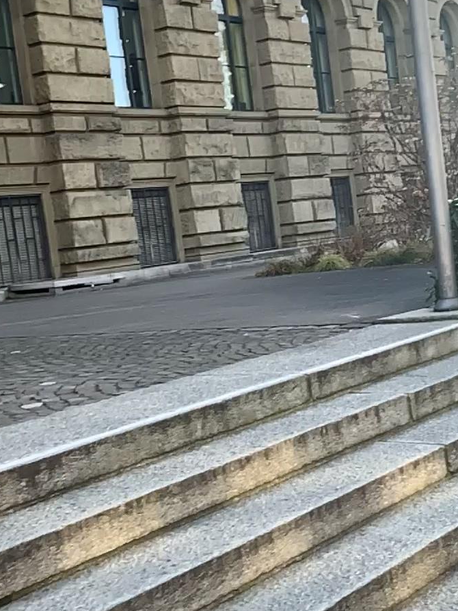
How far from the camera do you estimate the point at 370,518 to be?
399cm

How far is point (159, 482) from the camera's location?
3816mm

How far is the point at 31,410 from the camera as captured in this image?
15.6ft

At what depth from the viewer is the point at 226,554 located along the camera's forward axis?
140 inches

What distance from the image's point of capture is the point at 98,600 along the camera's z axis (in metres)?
3.11

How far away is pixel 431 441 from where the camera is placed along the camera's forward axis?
465cm
